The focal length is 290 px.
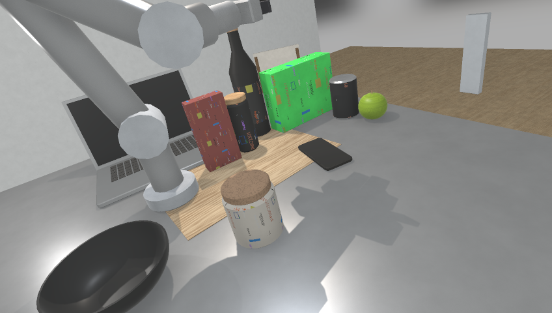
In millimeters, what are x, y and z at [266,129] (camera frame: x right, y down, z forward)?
(-27, -78, 850)

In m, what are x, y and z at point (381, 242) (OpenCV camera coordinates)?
(0.152, 0.124, 0.424)

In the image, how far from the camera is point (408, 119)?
29.36 inches

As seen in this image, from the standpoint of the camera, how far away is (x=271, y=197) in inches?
17.37

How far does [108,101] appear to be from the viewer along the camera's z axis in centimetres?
51.0

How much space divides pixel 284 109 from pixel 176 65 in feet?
1.390

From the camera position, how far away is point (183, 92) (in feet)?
3.063

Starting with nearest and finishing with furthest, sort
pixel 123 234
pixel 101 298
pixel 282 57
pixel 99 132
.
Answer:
pixel 101 298 → pixel 123 234 → pixel 99 132 → pixel 282 57

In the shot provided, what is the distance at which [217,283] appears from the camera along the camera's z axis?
423 mm

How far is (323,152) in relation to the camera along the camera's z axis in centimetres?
66.8

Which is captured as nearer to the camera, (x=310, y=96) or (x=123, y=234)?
(x=123, y=234)

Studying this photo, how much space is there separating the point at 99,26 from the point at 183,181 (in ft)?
1.064

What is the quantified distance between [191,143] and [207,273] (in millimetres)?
508

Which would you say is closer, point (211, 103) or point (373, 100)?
point (211, 103)

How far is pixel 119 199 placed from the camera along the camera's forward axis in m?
0.690

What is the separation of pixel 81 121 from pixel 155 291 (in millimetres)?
616

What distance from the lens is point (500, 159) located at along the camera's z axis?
1.744 ft
